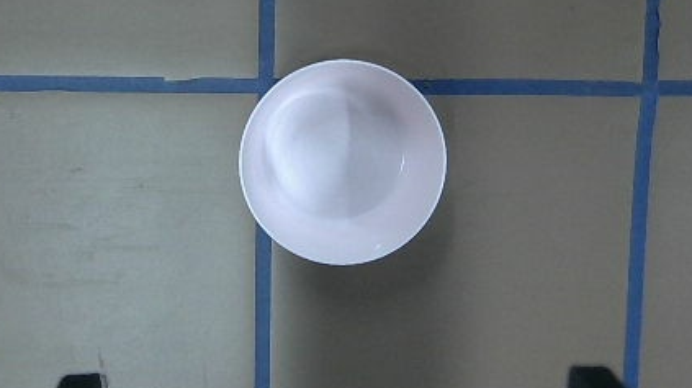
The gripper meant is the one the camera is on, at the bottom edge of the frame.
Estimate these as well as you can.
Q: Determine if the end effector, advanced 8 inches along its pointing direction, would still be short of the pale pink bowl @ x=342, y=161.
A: yes
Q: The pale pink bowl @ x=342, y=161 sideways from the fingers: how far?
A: 3.0 centimeters right
